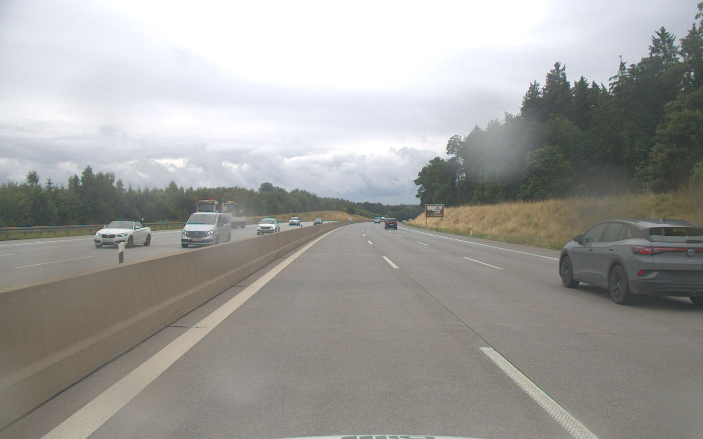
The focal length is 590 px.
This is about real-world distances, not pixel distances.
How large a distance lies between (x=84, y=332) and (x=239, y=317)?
138 inches

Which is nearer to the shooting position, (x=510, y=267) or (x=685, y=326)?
(x=685, y=326)

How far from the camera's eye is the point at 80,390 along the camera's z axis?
5.23 meters

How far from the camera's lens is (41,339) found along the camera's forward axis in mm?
4929

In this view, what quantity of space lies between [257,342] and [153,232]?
28649 mm

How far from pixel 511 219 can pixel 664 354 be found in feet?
195

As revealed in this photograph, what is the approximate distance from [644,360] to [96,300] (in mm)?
6020

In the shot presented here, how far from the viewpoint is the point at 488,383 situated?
5.63 metres

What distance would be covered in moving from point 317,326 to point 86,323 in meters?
3.42

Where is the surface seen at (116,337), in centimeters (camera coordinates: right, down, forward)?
(-251, 121, 635)

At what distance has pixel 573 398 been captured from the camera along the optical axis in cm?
517

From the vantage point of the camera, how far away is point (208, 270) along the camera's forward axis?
11214mm

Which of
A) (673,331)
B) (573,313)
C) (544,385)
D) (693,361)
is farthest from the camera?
(573,313)

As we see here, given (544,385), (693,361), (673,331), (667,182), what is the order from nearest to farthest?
(544,385) → (693,361) → (673,331) → (667,182)

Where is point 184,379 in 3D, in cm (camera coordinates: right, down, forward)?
(-159, 145, 564)

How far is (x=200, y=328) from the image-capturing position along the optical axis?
819 centimetres

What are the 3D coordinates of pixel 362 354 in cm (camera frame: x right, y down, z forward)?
(12, 147, 677)

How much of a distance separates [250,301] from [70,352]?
555cm

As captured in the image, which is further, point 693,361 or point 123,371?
point 693,361

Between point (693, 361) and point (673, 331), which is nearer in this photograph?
point (693, 361)

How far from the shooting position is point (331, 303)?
10.8 m

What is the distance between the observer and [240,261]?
14.7 metres

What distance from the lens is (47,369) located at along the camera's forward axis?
4.86 metres
